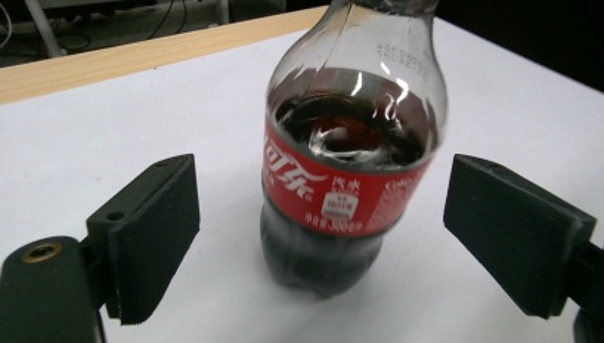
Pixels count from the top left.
The spot at column 19, row 42 lies at roughly 145.6 cm from the camera.
Of the spot at column 53, row 126 and the cola bottle at column 350, row 163, the one in front from the camera's view is the cola bottle at column 350, row 163.
The spot at column 318, row 305 lies at roughly 16.6 cm from the camera.
Comparing the spot at column 89, row 46 with the spot at column 474, row 154, the object at greater depth is the spot at column 89, row 46.
Going straight from the cola bottle at column 350, row 163 to the spot at column 589, row 278 covers 6.6 cm.
The straight-line distance between the spot at column 439, row 58 and the spot at column 89, row 46 is 169.2 cm.
